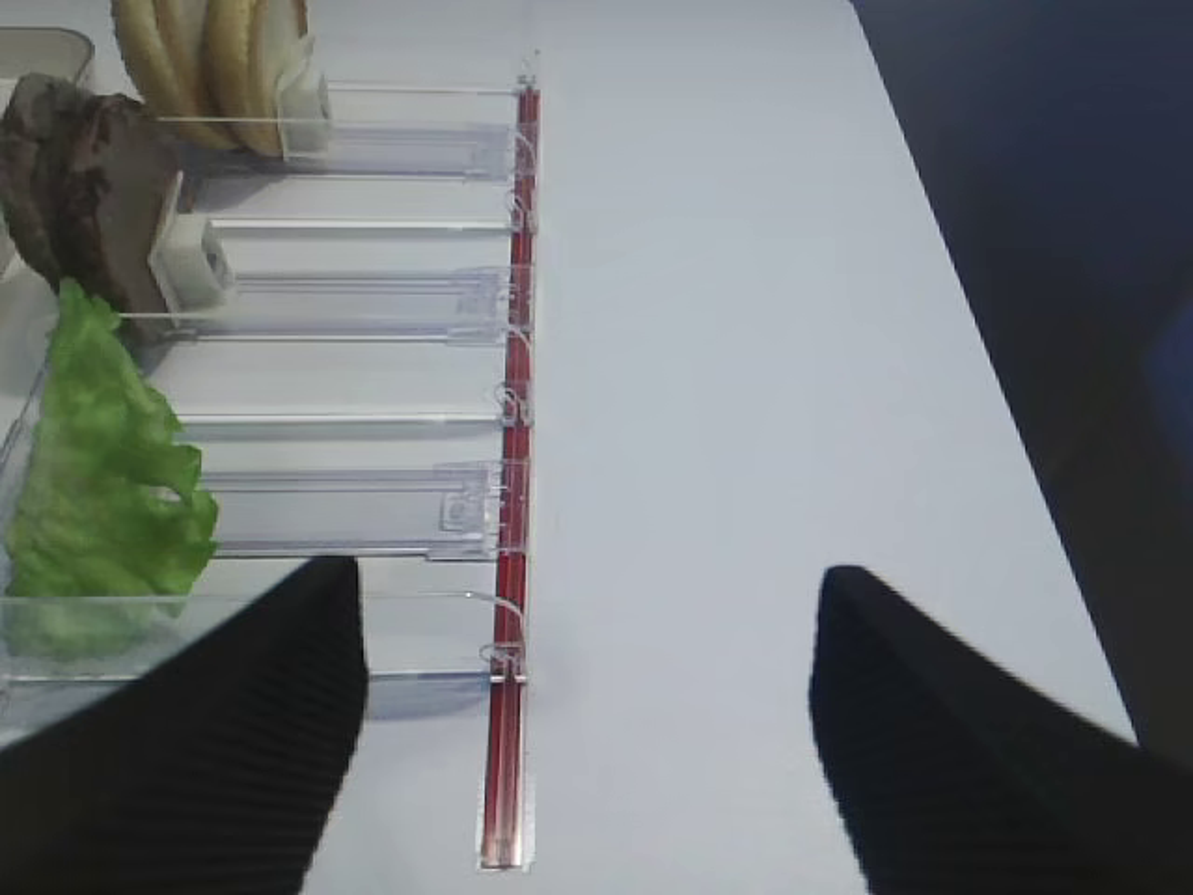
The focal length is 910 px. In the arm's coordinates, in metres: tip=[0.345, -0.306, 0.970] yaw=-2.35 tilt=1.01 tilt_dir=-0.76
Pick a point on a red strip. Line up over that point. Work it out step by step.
Red strip: at (511, 562)
Going straight down, the gripper lands at: (612, 830)
Offset right in the image ≈ -0.030 m
Offset up in the image ≈ 0.074 m
Image right, in the arm's axes = (cos(yaw), sin(yaw)) = (cos(-2.35), sin(-2.35)) = (-0.703, -0.711)
Image up, in the arm's axes = (-sin(yaw), cos(yaw)) = (0.711, -0.703)
Move = offset right × image right + offset up × image up = -0.030 × (-0.703, -0.711) + 0.074 × (0.711, -0.703) = (0.074, -0.031) m
Goal = tip + move = (0.345, -0.306) + (0.074, -0.031) = (0.419, -0.337) m
Distance to move = √(0.074² + (-0.031)²) = 0.080 m
Lined up before the move (within 0.02 m)? 0.080 ≥ 0.02, so no
